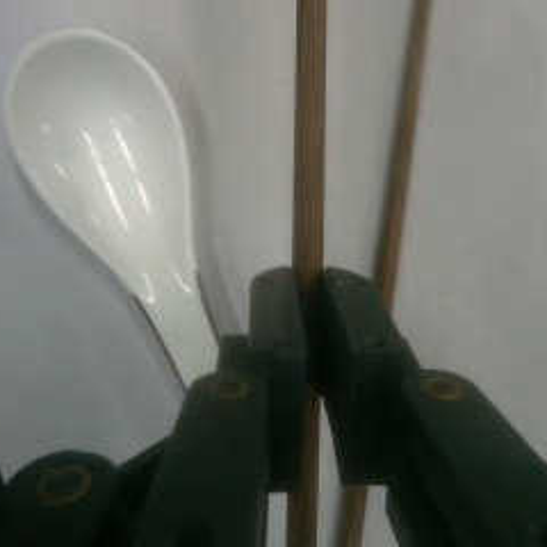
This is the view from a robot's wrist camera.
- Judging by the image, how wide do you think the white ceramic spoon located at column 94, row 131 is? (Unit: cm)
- Roughly 3.4 centimetres
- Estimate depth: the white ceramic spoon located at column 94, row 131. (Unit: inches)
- Roughly 5.0 inches
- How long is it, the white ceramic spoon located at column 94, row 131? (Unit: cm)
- Roughly 8.1 centimetres
